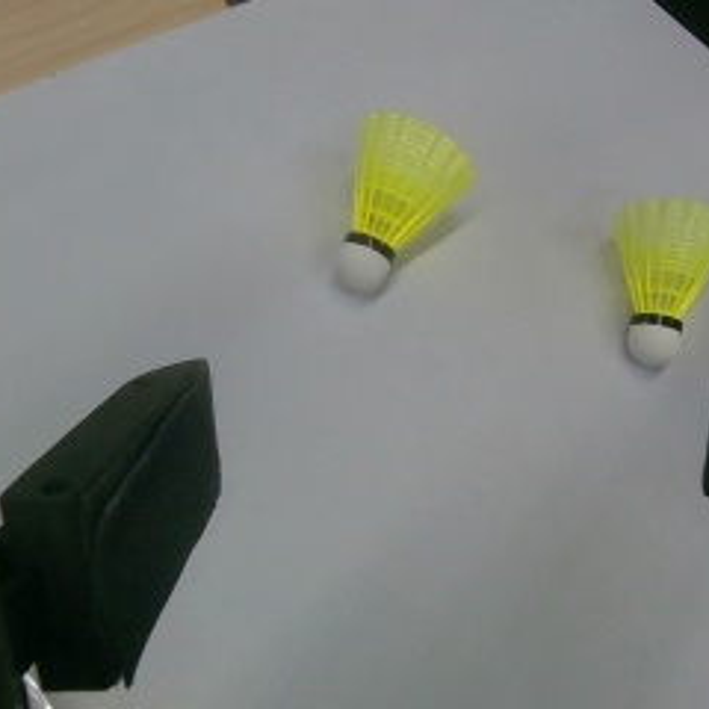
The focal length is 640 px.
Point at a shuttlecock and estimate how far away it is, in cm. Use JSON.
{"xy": [675, 231], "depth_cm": 32.6}
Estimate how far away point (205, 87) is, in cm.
35.2
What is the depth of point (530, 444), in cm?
31.3
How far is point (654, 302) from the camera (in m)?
0.332
